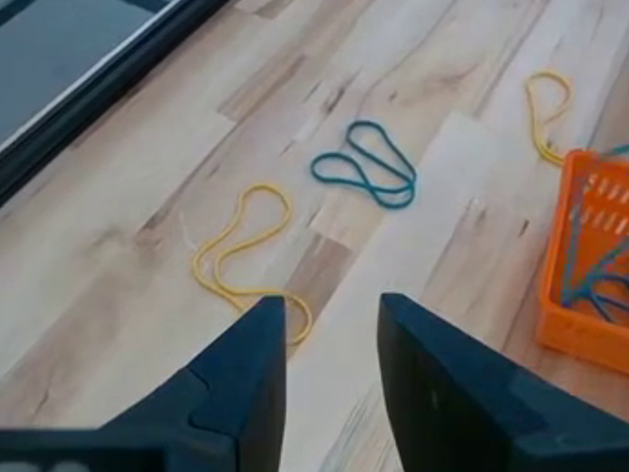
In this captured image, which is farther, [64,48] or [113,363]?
[64,48]

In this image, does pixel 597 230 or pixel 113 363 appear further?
pixel 597 230

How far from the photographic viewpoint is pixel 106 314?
348 millimetres

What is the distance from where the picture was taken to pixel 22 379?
32.3cm

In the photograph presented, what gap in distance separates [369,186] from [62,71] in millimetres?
1676

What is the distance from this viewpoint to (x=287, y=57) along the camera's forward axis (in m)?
0.48

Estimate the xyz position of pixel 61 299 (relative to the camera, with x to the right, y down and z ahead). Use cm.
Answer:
(-15.5, 3.9, 35.3)

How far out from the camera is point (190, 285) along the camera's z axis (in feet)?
1.18

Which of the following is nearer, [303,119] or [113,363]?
[113,363]

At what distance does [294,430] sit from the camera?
31.2 centimetres

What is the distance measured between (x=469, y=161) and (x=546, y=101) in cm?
9.2

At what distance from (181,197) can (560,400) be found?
13.89 inches

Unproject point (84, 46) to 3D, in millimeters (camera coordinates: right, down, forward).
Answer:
(-748, -617, 1861)

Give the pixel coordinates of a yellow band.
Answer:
(250,241)

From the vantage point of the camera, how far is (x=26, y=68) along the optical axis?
179.4cm

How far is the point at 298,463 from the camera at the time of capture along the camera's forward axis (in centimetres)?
30.3

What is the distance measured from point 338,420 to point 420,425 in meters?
0.24

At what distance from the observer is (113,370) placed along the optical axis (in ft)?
1.08
